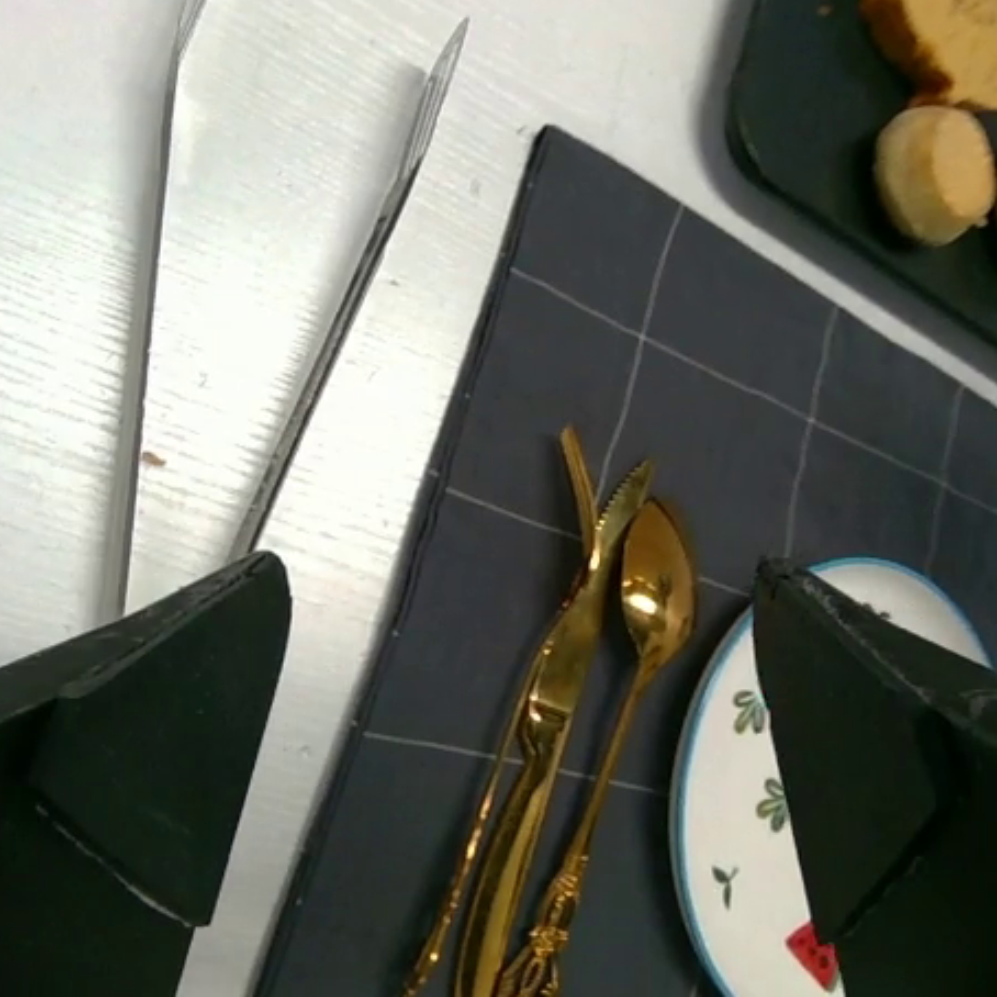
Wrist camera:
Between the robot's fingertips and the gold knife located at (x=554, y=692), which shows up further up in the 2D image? In the 2D image, the robot's fingertips appear further up.
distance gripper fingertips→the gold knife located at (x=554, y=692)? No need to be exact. The gold knife located at (x=554, y=692) is 0.18 meters away.
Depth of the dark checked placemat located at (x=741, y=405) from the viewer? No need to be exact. The camera is 0.38 meters from the dark checked placemat located at (x=741, y=405).
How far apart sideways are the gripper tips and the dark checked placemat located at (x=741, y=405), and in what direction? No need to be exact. Should be 0.09 meters to the right.
